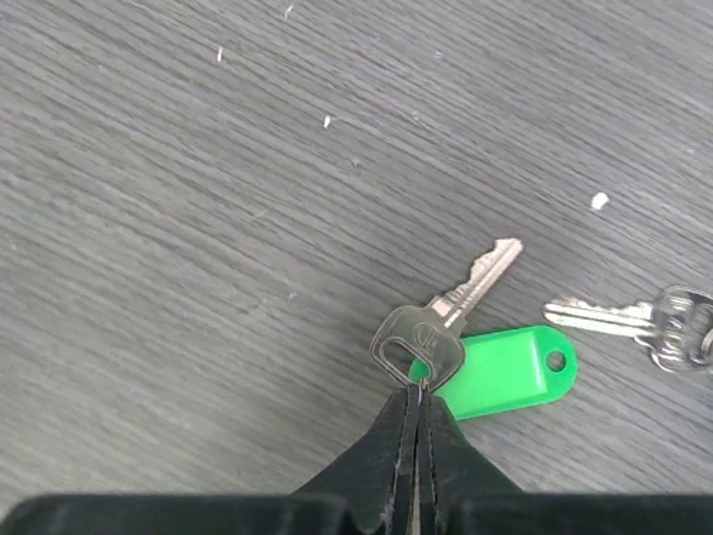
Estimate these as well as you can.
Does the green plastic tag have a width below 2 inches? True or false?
true
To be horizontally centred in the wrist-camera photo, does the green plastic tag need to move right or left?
left
